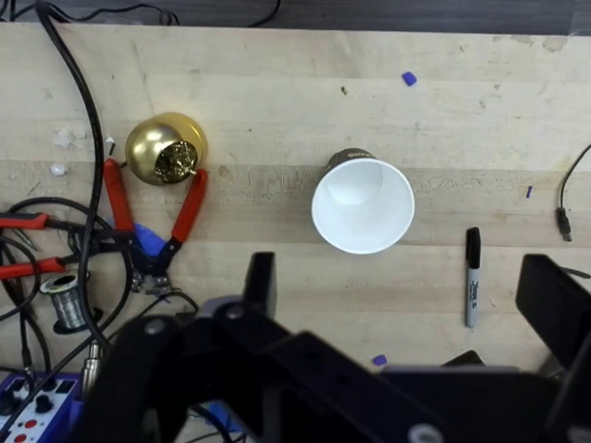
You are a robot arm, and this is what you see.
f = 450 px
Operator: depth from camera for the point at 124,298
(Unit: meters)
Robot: 0.535 m
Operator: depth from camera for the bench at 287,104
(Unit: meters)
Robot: 0.465 m
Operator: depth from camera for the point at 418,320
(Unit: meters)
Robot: 0.556 m
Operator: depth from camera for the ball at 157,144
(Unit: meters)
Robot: 0.421 m
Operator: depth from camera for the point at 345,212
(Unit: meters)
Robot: 0.479 m
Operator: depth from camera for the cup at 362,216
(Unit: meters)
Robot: 0.466 m
